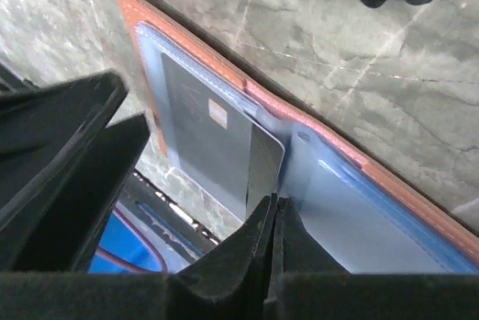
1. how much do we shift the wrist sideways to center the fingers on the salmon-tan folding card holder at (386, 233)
It's 3.4 centimeters to the right.
